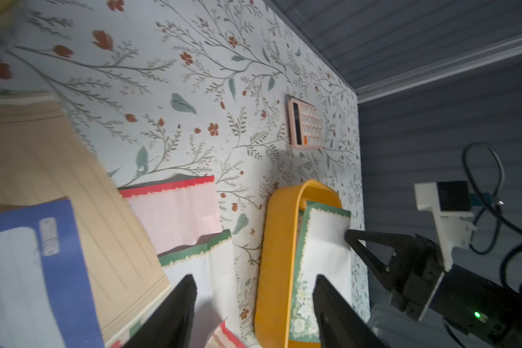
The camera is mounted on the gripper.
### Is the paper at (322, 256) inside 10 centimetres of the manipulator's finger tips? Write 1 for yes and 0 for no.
0

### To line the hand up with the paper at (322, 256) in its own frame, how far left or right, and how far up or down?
right: 9.8 centimetres, then down: 13.5 centimetres

